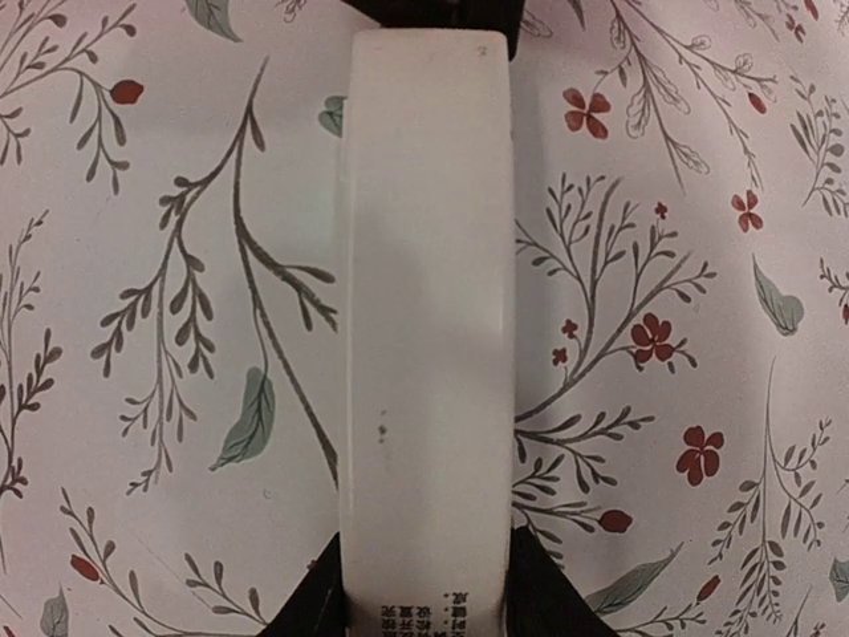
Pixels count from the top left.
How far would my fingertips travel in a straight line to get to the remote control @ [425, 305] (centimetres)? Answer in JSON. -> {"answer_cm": 5.9}
